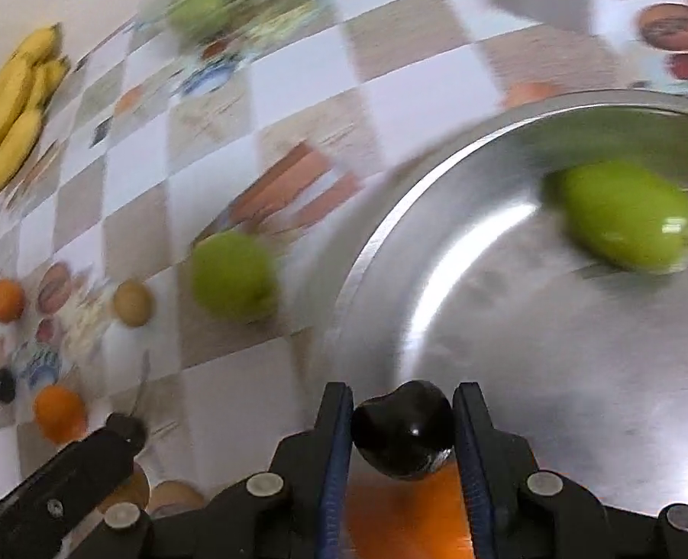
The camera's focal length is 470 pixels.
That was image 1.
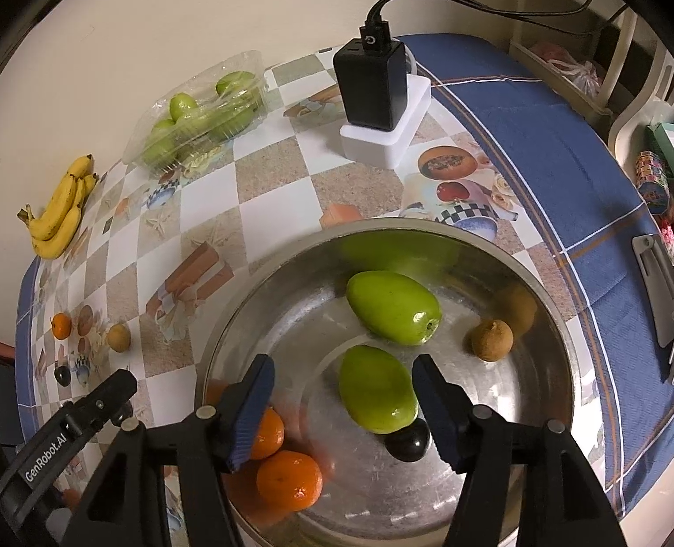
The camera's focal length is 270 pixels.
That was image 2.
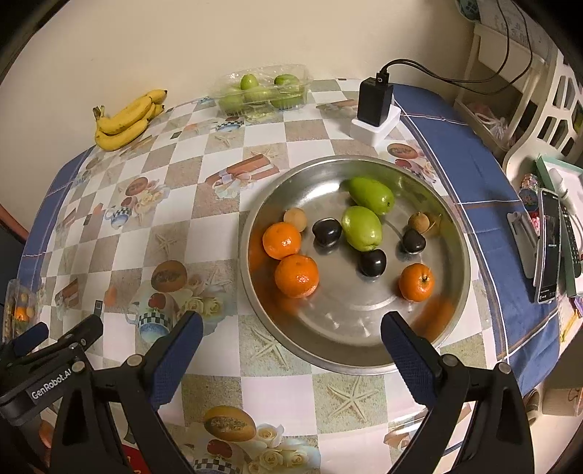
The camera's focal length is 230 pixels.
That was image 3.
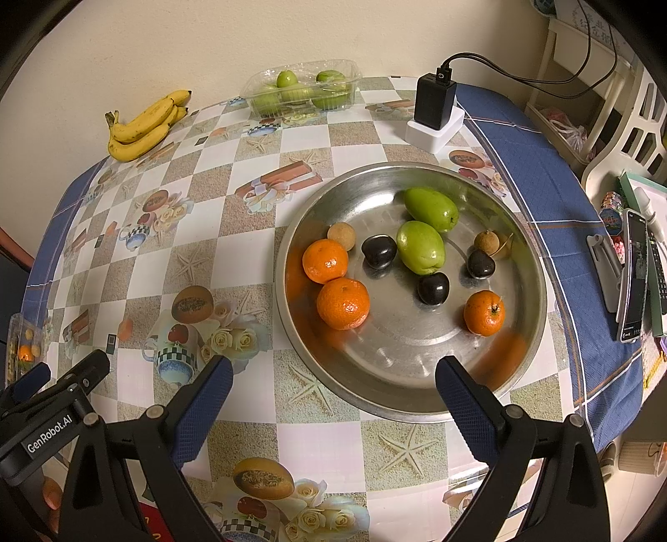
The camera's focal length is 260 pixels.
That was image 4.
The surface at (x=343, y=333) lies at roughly 20.4 cm from the camera.
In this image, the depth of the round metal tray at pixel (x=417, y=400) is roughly 16.4 cm.
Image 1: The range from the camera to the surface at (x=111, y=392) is 25.5 cm.
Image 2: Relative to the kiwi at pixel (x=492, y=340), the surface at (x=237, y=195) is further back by 9.7 cm.
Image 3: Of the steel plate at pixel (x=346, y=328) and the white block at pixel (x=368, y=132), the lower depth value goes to the steel plate.
